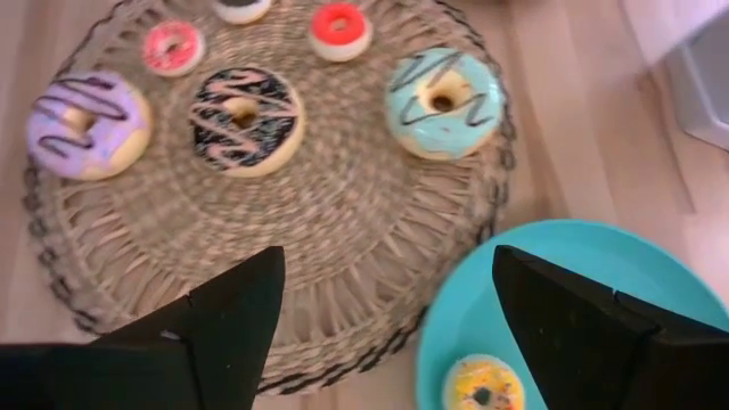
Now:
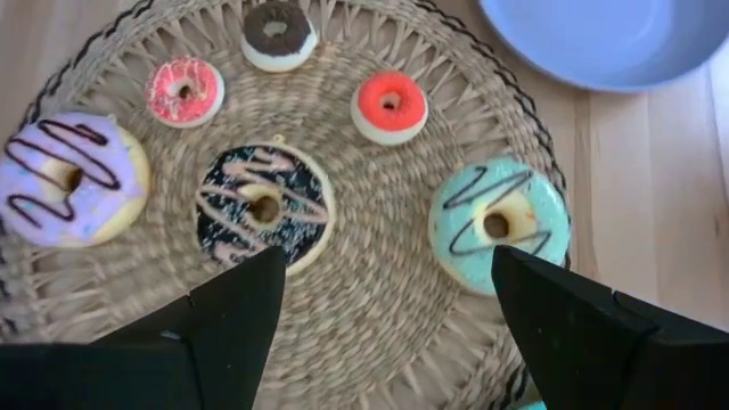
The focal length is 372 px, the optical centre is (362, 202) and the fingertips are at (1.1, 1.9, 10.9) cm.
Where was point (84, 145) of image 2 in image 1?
[95, 91]
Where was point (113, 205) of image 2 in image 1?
[123, 132]
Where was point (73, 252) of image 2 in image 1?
[94, 189]
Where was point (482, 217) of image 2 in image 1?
[427, 96]
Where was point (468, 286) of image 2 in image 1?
[428, 157]
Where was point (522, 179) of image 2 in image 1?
[454, 59]
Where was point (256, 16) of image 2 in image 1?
out of view
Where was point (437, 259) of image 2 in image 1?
[397, 140]
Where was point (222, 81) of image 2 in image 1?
[202, 36]
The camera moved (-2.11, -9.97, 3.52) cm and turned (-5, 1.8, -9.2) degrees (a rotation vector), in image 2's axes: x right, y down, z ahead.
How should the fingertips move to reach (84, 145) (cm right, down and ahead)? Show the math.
Same point in image 1: (95, 91)
Lens distortion: small
Without the rotation = (95, 91) rotated by (5, -1.8, 9.2) degrees = (92, 6)
Parallax in y = 6 - 145 = -139 px
Pixels from centre = 6 - 202 = -196 px
Depth = (focal length · move down - pixels from centre · move ahead) / parallax = (372 · (-9.97) - (-196) · 3.52) / (-139) = (-3708.84 - (-689.92)) / (-139) = -3018.92 / (-139) = 21.7 cm
Right of the camera ≈ -16.4 cm
Down from the camera ≈ -3.4 cm
From the fingertips = (right, down, depth) - fingertips = (-16.4, -3.4, 21.7) - (1.1, 1.9, 10.9) = (-17.5, -5.3, 10.8) cm
Between the fingers? no
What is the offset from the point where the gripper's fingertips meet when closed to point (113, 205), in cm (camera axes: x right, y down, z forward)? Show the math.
Same point in image 1: (123, 132)
Lens distortion: small
Without the rotation = (123, 132) rotated by (5, -1.8, 9.2) degrees = (118, 56)
Parallax in y = 56 - 205 = -149 px
Pixels from centre = 56 - 202 = -146 px
Depth = (focal length · move down - pixels from centre · move ahead) / parallax = (372 · (-9.97) - (-146) · 3.52) / (-149) = (-3708.84 - (-513.92)) / (-149) = -3194.92 / (-149) = 21.4 cm
Right of the camera ≈ -14.5 cm
Down from the camera ≈ 0.2 cm
From the fingertips = (right, down, depth) - fingertips = (-14.5, 0.2, 21.4) - (1.1, 1.9, 10.9) = (-15.6, -1.7, 10.5) cm
Between the fingers? no
